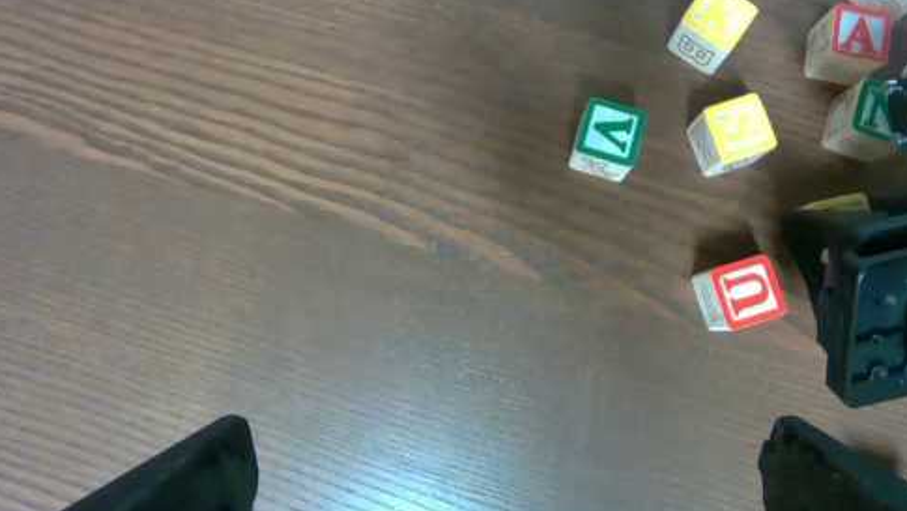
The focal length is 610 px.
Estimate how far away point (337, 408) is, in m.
0.310
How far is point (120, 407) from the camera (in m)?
0.310
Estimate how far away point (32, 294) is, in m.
0.318
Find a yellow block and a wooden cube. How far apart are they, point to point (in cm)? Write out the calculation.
Yellow block: at (720, 14), depth ≈ 31.0 cm
Wooden cube: at (730, 133), depth ≈ 30.1 cm
Gap in the image plane ≈ 6.3 cm
Depth gap = 31.0 − 30.1 = 0.9 cm
Straight-line distance = √(gap in the image plane² + depth gap²) = √(6.3² + 0.9²) = 6.4 cm
